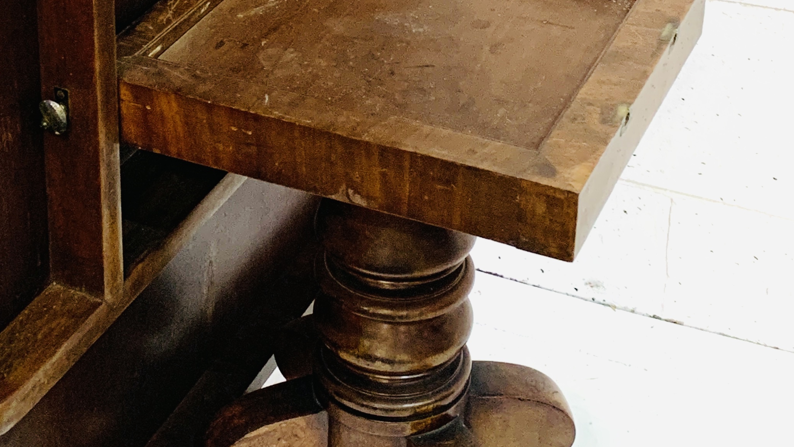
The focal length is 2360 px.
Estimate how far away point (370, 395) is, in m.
1.854
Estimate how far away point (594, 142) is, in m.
1.566
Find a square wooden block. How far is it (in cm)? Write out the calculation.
Position in the image: (412, 70)
Edge pixels: (118, 51), (668, 83)
Span in pixels = √((668 − 118)² + (83 − 51)²) = 551 px
True span ≈ 39.2 cm
Distance from the camera = focal length × true span / span in pixels = 2360 × 39.2 / 551 = 167.9 cm
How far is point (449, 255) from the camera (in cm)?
181.0
